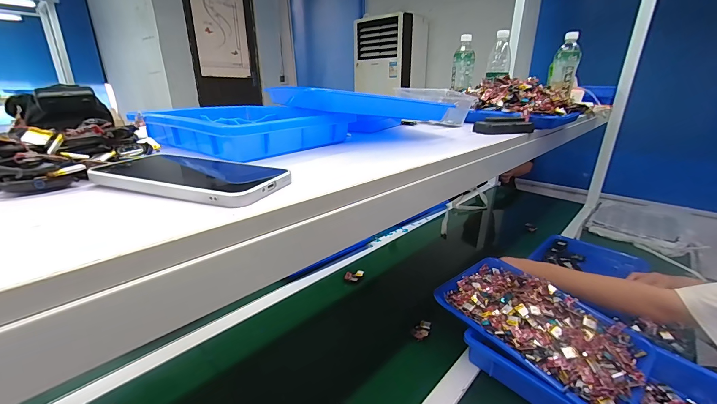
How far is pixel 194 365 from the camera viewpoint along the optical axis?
0.596m

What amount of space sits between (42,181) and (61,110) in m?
0.618

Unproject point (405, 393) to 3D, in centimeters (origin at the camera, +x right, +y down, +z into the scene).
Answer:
(8.4, 34.2, 56.2)

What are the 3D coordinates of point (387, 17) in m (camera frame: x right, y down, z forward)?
(0.192, -1.238, 2.118)

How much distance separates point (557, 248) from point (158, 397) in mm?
1059

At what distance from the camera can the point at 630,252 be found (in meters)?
0.945

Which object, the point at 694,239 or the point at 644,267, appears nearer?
the point at 644,267

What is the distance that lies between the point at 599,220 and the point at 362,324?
3.206 feet

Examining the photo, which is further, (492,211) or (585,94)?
(492,211)

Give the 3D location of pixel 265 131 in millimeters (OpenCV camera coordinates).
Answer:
(-106, -81, 358)

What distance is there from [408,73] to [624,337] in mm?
1958

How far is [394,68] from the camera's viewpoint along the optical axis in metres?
2.174

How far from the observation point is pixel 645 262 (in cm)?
90.0

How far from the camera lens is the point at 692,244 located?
1.030m

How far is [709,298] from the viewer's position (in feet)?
1.748

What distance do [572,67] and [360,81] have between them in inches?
66.33

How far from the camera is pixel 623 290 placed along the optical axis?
0.633 meters

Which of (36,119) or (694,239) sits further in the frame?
(694,239)

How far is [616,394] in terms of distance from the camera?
0.466m

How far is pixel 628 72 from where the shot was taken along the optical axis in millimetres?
1158

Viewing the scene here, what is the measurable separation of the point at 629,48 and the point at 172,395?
1.712 meters

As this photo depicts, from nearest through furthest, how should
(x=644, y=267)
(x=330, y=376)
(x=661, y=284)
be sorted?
(x=330, y=376), (x=661, y=284), (x=644, y=267)

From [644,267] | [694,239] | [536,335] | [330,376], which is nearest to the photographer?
[536,335]
